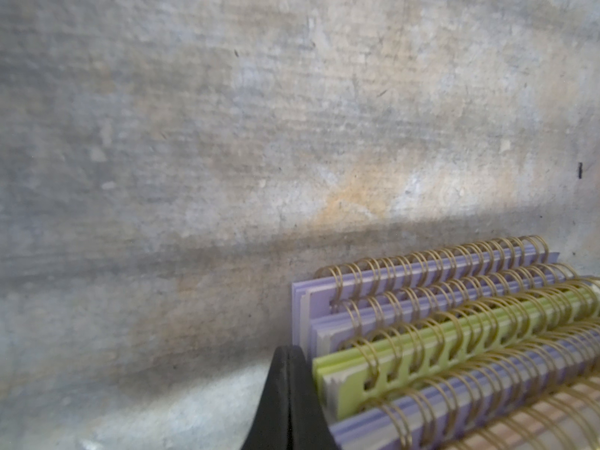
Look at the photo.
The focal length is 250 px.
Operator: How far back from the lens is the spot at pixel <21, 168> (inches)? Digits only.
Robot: 2.7
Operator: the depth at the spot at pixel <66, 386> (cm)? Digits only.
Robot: 8.3
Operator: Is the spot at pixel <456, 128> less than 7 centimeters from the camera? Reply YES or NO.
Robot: NO
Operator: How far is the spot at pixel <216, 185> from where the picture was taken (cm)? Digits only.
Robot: 8.9
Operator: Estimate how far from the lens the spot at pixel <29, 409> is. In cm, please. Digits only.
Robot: 8.0
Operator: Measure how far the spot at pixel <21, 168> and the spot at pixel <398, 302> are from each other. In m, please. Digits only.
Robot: 0.128
